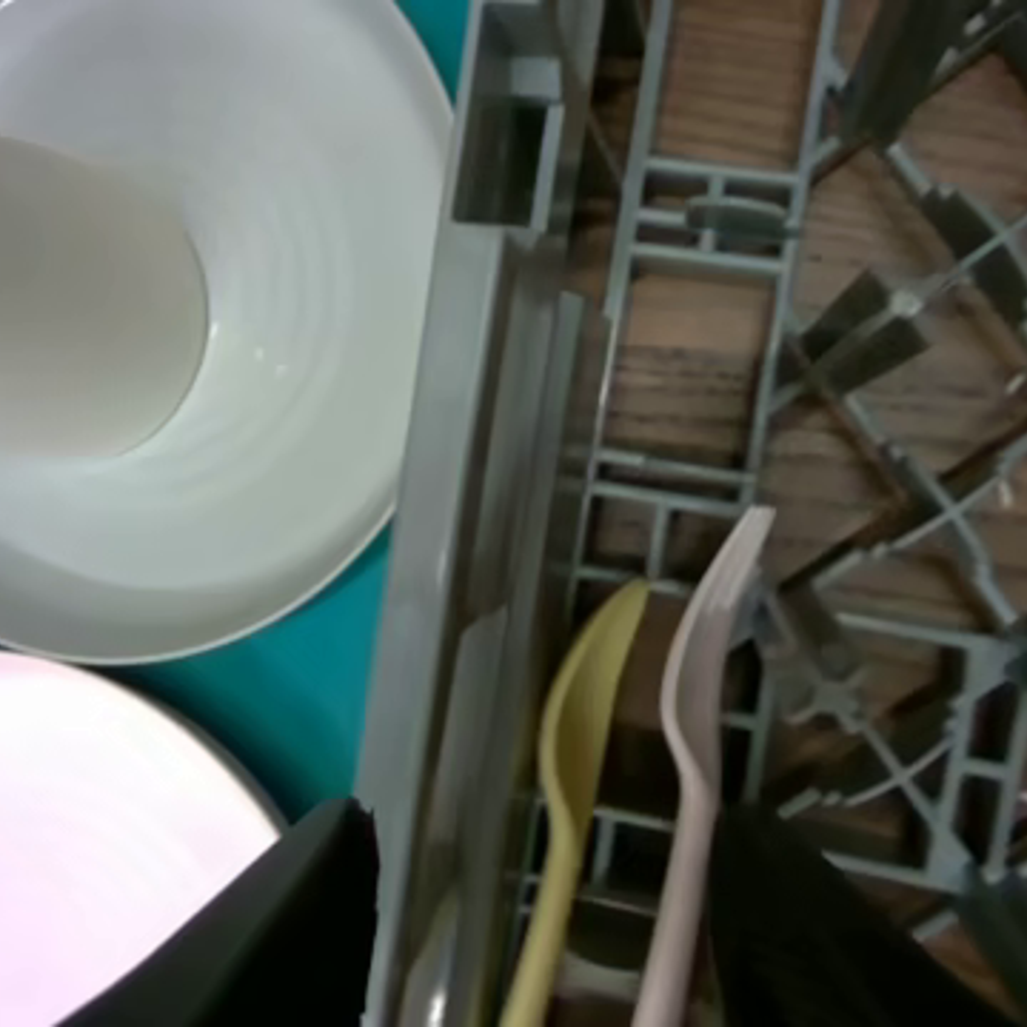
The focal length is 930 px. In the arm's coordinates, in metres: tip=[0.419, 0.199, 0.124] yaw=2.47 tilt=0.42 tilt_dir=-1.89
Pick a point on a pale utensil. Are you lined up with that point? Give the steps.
Pale utensil: at (583, 697)
Where the gripper would land: (614, 658)
Gap right in the image ~ -0.007 m
Gap up in the image ~ -0.008 m
Image right, in the arm's axes = (cos(yaw), sin(yaw)) = (cos(2.47), sin(2.47)) = (-0.783, 0.622)
Image up, in the arm's axes = (-sin(yaw), cos(yaw)) = (-0.622, -0.783)
Move = gap right * image right + gap up * image up = -0.007 * (-0.783, 0.622) + (-0.008) * (-0.622, -0.783) = (0.010, 0.002) m
New position = tip + move = (0.419, 0.199) + (0.010, 0.002) = (0.429, 0.201) m
Length of the move = sqrt(0.010**2 + 0.002**2) = 0.010 m
Lined up (within 0.02 m)? 0.010 < 0.02, so yes
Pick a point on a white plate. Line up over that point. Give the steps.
White plate: at (266, 109)
Where the gripper would land: (614, 658)
Gap right in the image ~ -0.087 m
Gap up in the image ~ 0.127 m
Image right, in the arm's axes = (cos(yaw), sin(yaw)) = (cos(2.47), sin(2.47)) = (-0.783, 0.622)
Image up, in the arm's axes = (-sin(yaw), cos(yaw)) = (-0.622, -0.783)
Move = gap right * image right + gap up * image up = -0.087 * (-0.783, 0.622) + 0.127 * (-0.622, -0.783) = (-0.011, -0.154) m
New position = tip + move = (0.419, 0.199) + (-0.011, -0.154) = (0.408, 0.045) m
Length of the move = sqrt((-0.011)**2 + (-0.154)**2) = 0.154 m
Lined up already (within 0.02 m)? 0.154 >= 0.02, so no
